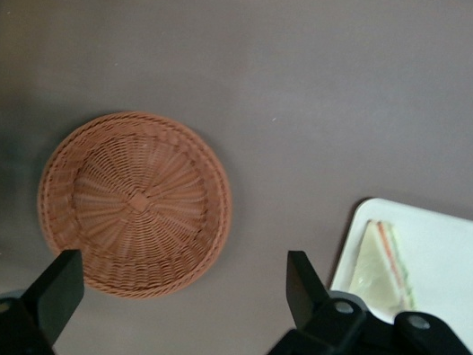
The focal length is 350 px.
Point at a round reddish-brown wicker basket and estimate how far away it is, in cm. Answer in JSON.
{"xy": [135, 193], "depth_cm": 56.7}
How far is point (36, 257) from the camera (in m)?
0.591
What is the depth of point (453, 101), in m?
0.567
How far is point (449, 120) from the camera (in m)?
0.571
